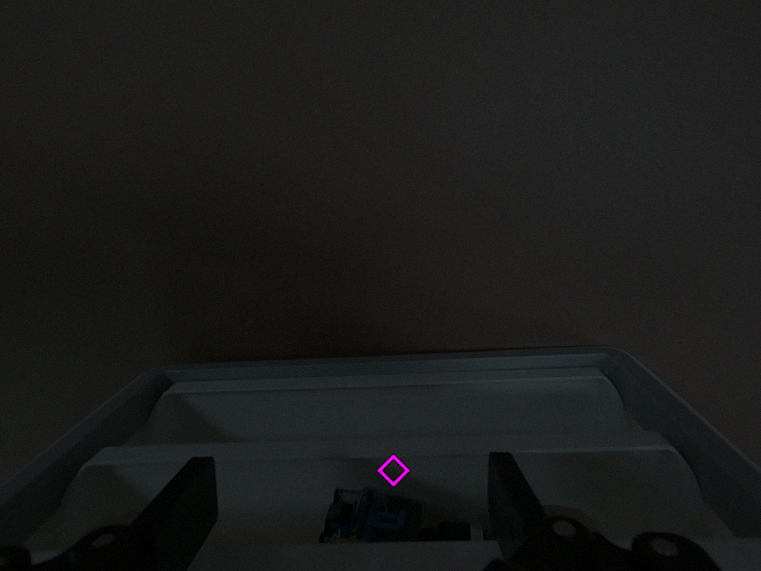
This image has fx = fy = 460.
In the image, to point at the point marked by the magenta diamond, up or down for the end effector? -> down
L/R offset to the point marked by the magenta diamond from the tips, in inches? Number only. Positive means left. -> -0.6
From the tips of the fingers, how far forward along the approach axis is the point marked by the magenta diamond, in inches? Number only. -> 1.2
